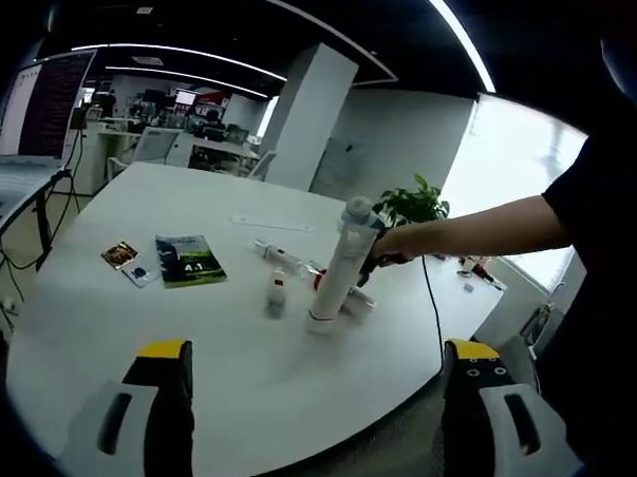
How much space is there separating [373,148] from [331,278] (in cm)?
339.8

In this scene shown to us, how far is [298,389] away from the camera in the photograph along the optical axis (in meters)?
0.233

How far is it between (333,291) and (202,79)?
7082mm

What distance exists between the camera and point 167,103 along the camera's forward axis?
3.787 m

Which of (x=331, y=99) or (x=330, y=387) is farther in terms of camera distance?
(x=331, y=99)

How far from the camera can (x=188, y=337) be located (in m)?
0.238

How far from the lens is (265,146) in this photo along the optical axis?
3.029 metres

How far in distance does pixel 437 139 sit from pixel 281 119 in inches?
83.20

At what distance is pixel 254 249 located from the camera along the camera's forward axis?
515 millimetres

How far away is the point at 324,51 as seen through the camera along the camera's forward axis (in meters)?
2.304

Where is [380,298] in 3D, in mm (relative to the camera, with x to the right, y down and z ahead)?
(153, 146, 522)

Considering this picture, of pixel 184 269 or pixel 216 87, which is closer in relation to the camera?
pixel 184 269

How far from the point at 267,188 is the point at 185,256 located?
0.809 meters

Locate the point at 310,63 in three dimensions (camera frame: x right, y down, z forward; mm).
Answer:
(-121, -2385, 2364)

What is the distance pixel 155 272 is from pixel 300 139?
2.951m

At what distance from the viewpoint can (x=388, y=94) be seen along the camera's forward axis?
3.040m

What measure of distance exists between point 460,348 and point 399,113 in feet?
11.782

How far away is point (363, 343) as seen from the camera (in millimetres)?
355

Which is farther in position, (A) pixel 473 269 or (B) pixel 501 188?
(B) pixel 501 188

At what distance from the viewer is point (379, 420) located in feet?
0.751

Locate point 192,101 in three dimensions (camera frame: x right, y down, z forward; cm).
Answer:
(-287.2, -314.0, 380.7)

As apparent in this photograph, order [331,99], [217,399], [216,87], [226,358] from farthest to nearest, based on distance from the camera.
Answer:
1. [216,87]
2. [331,99]
3. [226,358]
4. [217,399]

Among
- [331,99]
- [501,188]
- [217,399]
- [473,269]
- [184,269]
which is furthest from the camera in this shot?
[331,99]
